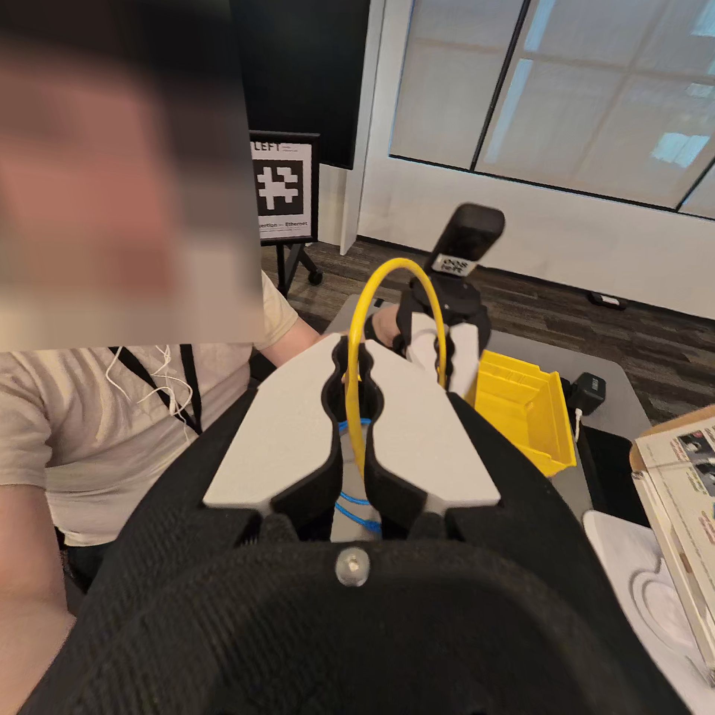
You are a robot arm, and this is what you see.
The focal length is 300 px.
**Question:** Give me the depth of the printed board at pixel 680,464.
**Answer:** 36.6 cm

**Question:** Which of the yellow bin at pixel 518,406 and the spot at pixel 619,120 is at the front, depth-wise?
**Answer:** the yellow bin at pixel 518,406

**Question:** Does the spot at pixel 371,219 appear closer to the camera than the spot at pixel 123,712 in this picture?
**Answer:** no

**Question:** Distance of the yellow bin at pixel 518,406 relative to the spot at pixel 399,206?
**Answer:** 259.9 cm

**Question:** For this image, determine the depth of the spot at pixel 399,206.
**Answer:** 276.9 cm

**Question:** I'd like the distance from the camera to the spot at pixel 219,472.
**Answer:** 7.0 cm

**Question:** is the spot at pixel 570,493 more distant from the lens than the spot at pixel 688,153
**Answer:** no

